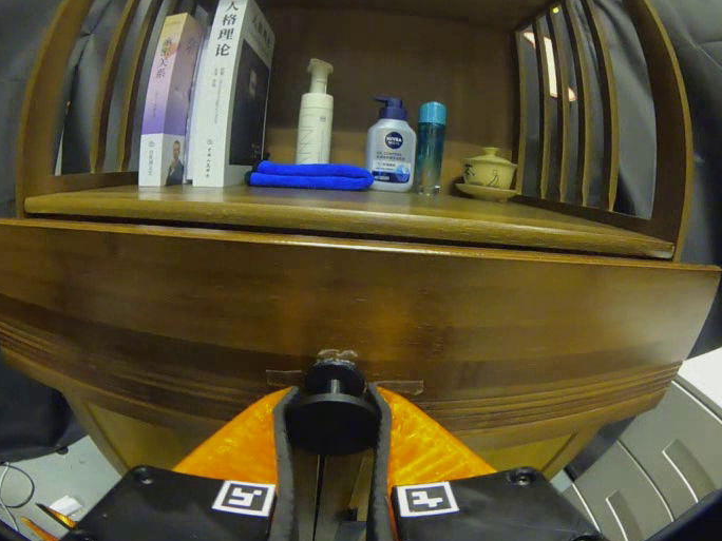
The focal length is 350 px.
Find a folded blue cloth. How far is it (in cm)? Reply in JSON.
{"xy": [310, 172], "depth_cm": 36.4}
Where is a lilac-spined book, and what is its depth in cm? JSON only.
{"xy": [169, 101], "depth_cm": 30.0}
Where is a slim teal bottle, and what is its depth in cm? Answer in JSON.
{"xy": [431, 147], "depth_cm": 41.8}
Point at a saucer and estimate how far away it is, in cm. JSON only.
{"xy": [486, 193], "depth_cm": 42.4}
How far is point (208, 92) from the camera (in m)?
0.299
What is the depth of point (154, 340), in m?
0.158
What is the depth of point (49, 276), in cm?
15.1
